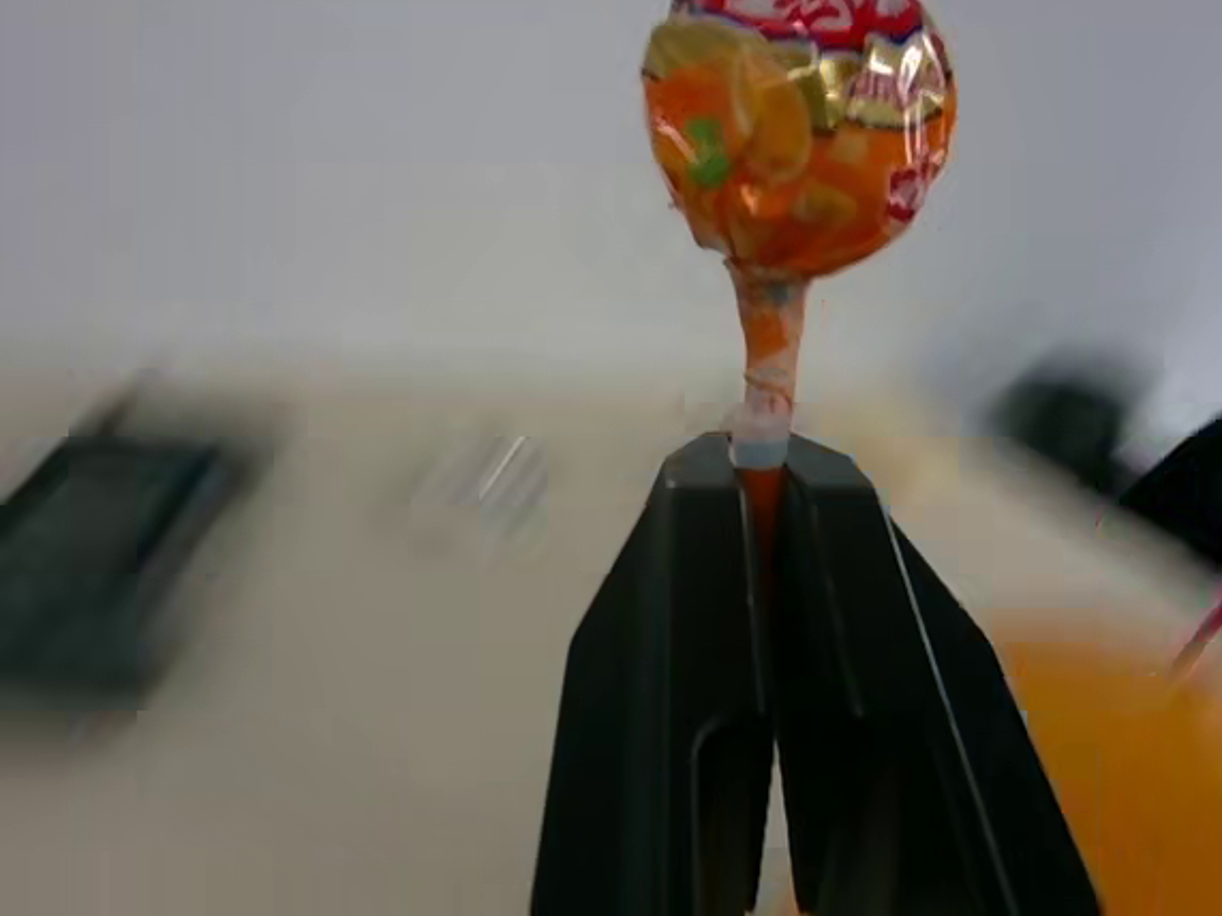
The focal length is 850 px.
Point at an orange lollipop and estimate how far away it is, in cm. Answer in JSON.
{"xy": [797, 103], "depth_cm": 7.6}
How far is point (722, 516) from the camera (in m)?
0.071
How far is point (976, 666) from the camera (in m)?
0.063
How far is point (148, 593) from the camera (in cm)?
35.7
